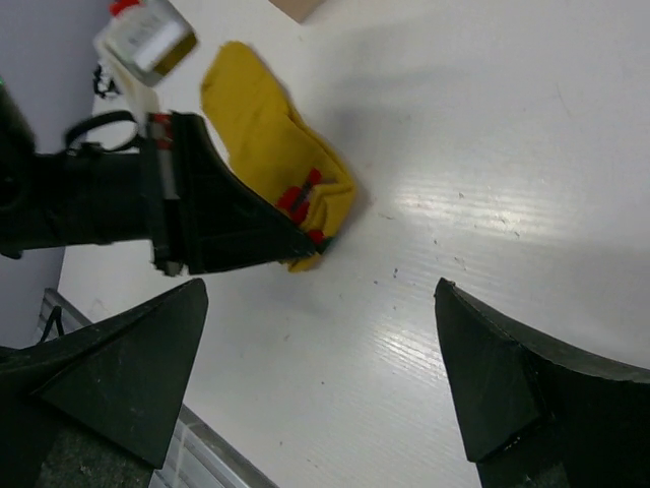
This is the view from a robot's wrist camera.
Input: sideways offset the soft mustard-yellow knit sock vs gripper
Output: 4 centimeters to the left
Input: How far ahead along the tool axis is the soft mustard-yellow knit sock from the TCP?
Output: approx. 17 centimeters
